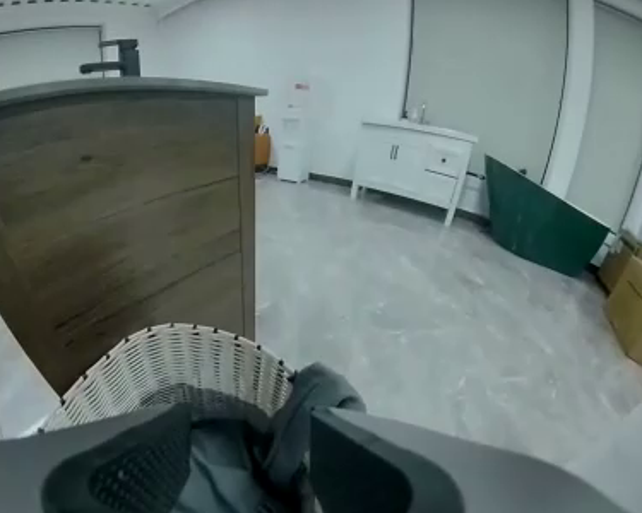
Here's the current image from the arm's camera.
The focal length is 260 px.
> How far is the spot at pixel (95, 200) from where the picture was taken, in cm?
approximately 22.5 cm
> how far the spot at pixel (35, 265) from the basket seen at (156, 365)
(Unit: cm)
approximately 25.9 cm
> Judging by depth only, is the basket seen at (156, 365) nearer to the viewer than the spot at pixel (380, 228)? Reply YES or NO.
YES
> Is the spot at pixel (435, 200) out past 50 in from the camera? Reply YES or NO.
YES
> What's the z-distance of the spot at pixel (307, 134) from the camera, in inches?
approximately 118.7 in
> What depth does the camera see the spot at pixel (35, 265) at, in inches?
approximately 6.7 in
